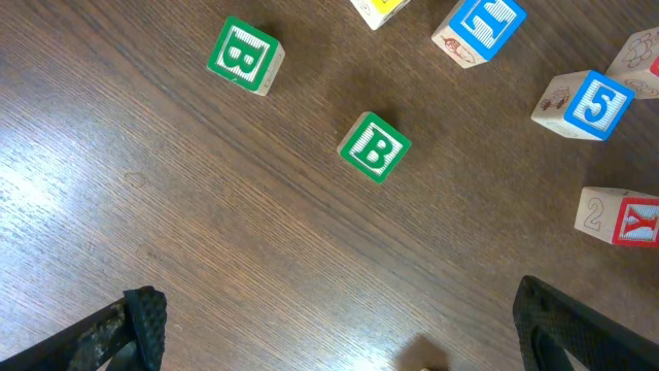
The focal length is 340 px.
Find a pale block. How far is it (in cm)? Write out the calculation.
Location: (619, 211)
Endpoints: (615, 244), (620, 190)
Span in the image = sqrt((620 - 615)^2 + (244 - 190)^2) = 54 px
Actual span: about 3.3 cm
Distance = focal length * actual span / span in the image = 340 * 3.3 / 54 = 20.8 cm
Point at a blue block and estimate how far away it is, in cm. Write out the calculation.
Location: (602, 99)
Endpoints: (585, 130), (613, 80)
Span in the image = sqrt((613 - 585)^2 + (130 - 80)^2) = 57 px
Actual span: about 3.0 cm
Distance = focal length * actual span / span in the image = 340 * 3.0 / 57 = 17.9 cm
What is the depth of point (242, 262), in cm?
23.3
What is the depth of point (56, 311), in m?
0.240
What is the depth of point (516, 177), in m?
0.224
